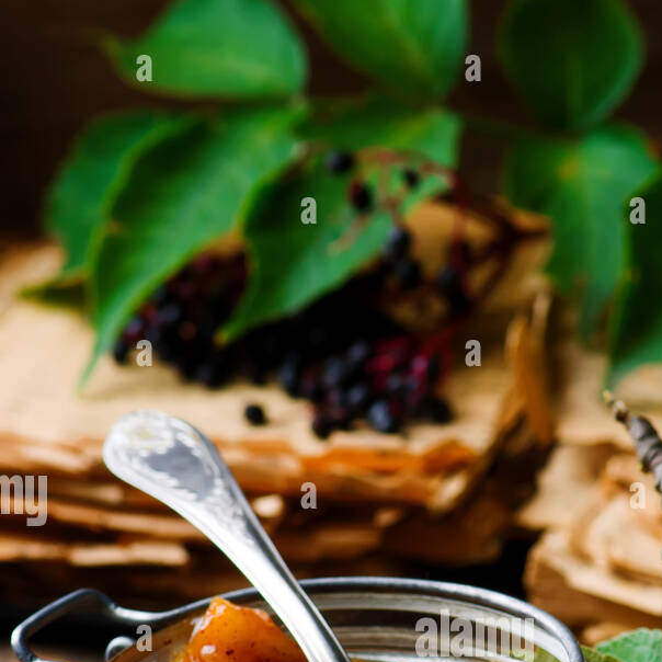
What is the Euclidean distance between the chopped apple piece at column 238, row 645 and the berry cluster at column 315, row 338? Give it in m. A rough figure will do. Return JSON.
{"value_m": 0.30}
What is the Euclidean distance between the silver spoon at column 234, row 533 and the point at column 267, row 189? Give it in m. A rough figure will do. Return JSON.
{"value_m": 0.28}
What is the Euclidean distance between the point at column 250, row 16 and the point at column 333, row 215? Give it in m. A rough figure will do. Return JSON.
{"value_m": 0.09}
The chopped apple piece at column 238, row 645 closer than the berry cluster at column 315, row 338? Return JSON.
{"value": true}
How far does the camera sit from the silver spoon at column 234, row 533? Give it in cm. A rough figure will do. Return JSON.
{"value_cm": 46}
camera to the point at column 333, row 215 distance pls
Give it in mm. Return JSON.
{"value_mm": 722}
